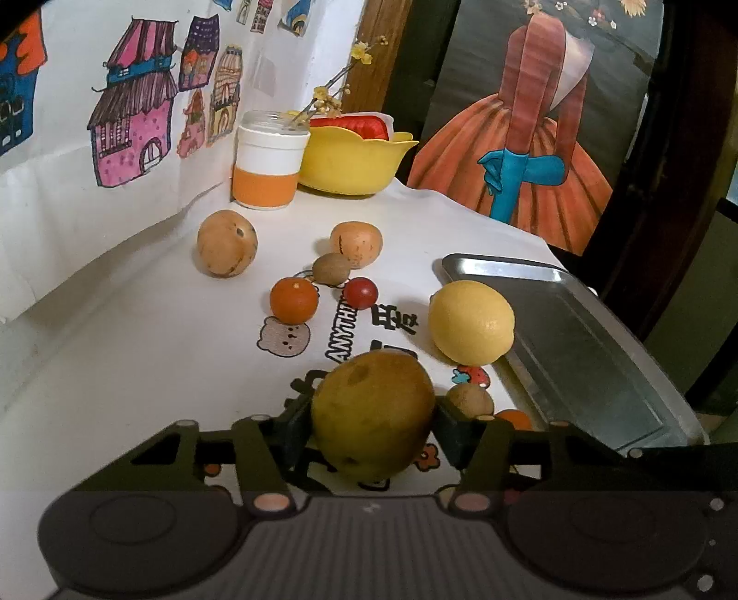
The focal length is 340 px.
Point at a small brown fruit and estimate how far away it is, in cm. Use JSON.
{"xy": [226, 236], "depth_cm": 22.4}
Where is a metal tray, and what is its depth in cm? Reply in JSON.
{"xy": [582, 369], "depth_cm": 26.0}
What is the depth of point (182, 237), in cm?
27.2
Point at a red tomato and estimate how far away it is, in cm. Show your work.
Location: (360, 292)
Opposite edges: (348, 281), (371, 304)
Span in the image = sqrt((371 - 348)^2 + (304 - 281)^2) = 33 px
Real span ≈ 2.4 cm
Depth = focal length * real span / span in the image = 340 * 2.4 / 33 = 24.7 cm
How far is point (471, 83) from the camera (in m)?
0.656
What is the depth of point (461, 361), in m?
0.220
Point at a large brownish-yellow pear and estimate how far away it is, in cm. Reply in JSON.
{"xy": [372, 407], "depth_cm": 11.9}
